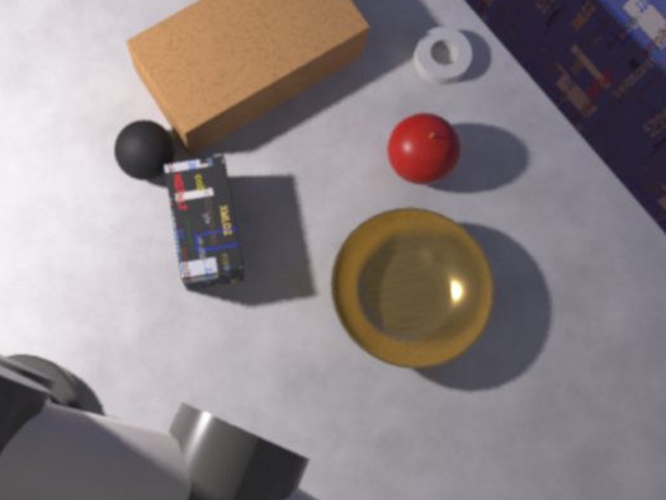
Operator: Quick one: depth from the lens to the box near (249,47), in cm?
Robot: 86.7
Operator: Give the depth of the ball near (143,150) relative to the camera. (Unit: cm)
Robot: 84.1
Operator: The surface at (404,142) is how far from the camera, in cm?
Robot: 87.1
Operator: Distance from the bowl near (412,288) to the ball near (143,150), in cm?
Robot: 32.6
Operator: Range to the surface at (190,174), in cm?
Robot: 83.2
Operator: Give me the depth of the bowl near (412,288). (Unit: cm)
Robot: 89.9
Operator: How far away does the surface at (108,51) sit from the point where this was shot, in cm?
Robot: 92.9
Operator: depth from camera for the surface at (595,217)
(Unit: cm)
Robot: 94.2
